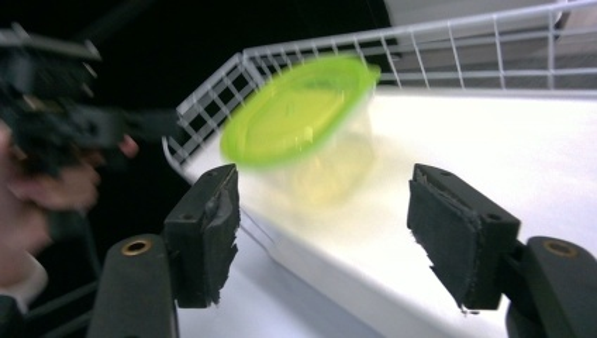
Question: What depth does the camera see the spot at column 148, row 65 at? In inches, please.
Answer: 28.7 inches, roughly.

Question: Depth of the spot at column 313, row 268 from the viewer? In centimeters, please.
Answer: Depth: 40.3 centimeters.

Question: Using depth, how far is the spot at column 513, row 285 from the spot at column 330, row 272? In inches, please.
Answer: Just about 13.1 inches.

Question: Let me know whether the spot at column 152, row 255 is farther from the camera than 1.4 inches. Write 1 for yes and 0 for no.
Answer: 1

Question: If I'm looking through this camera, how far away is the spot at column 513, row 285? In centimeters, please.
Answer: 7.1 centimeters or so.

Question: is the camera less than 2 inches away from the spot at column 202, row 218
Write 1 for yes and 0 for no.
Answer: 0

